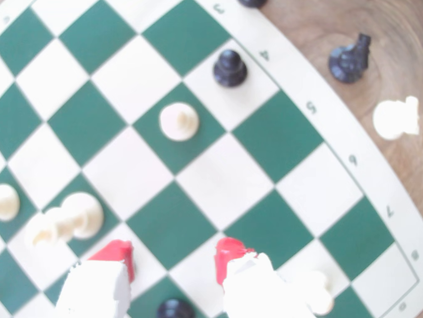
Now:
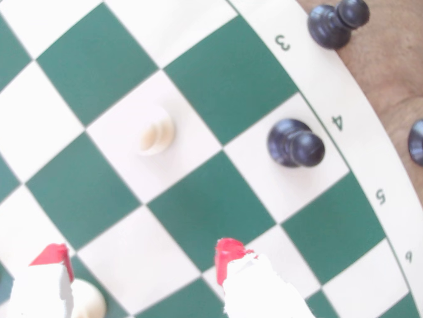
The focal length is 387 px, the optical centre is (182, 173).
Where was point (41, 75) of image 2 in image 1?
[61, 46]
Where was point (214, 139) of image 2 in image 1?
[176, 74]
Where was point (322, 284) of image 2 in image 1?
[274, 183]
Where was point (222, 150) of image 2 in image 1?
[181, 81]
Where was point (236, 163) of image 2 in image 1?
[192, 88]
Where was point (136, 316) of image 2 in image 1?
[127, 222]
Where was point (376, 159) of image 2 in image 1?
[301, 79]
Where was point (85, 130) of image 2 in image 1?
[90, 78]
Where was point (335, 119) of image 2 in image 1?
[262, 53]
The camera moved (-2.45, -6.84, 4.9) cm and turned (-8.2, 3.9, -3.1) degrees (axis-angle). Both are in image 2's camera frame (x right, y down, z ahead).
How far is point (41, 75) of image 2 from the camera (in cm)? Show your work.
Match in image 1: (61, 46)
Lens distortion: too large to triangulate
Depth by eye ~ 14.0 cm
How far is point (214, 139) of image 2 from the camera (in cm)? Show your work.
Match in image 1: (176, 74)
Lens distortion: small
Corrected for the turn = (176, 74) rotated by (8.2, -3.9, 3.1) degrees = (156, 11)
Disparity in y = 11 - 139 = -128 px
Pixels from centre = 11 - 173 = -162 px
Depth = (focal length * move down - pixels from centre * move ahead) / disparity = (387 * (-6.84) - (-162) * 4.9) / (-128) = (-2647.08 - (-793.8)) / (-128) = -1853.28 / (-128) = 14.5 cm
